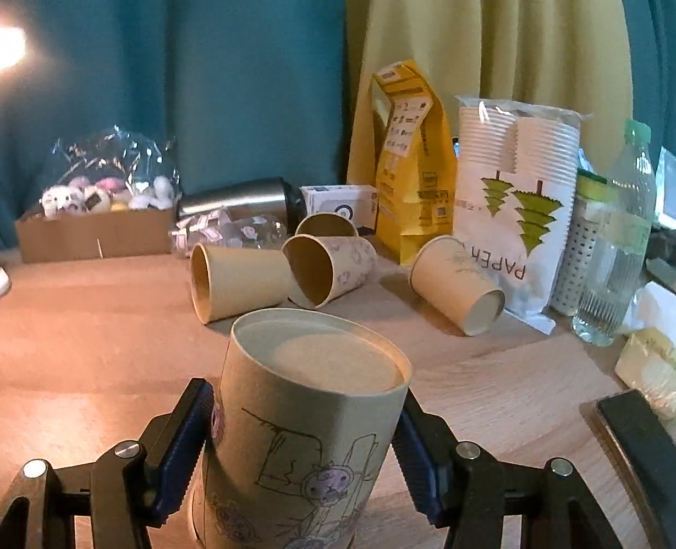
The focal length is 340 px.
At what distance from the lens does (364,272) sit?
340 mm

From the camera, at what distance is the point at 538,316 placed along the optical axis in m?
0.33

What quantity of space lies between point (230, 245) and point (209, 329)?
94 mm

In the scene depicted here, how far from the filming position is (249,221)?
0.36 metres

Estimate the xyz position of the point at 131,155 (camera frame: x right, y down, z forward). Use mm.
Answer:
(-299, -183, 411)

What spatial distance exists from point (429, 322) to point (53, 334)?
1.193ft

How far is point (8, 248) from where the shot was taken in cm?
38.0

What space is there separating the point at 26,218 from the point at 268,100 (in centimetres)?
39.8

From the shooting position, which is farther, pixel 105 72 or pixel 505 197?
pixel 105 72

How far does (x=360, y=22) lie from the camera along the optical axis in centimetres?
41.6

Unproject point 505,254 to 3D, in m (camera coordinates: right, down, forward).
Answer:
(0.178, -0.023, 0.328)

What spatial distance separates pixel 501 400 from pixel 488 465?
0.19 m

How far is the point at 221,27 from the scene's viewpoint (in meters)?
0.36

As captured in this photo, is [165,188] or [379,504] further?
[165,188]

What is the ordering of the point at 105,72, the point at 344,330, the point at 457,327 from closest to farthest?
the point at 344,330, the point at 457,327, the point at 105,72

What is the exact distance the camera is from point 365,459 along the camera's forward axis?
8.0 centimetres

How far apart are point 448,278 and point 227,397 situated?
255mm

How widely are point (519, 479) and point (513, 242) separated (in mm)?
301

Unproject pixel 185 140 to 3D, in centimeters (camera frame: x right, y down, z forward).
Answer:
(-21.9, -20.4, 43.7)

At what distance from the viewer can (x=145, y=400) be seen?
0.19 m

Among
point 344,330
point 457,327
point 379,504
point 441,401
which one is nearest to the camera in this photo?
point 344,330

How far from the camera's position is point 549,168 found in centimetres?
27.8

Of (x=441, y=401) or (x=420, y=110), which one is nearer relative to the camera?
(x=441, y=401)
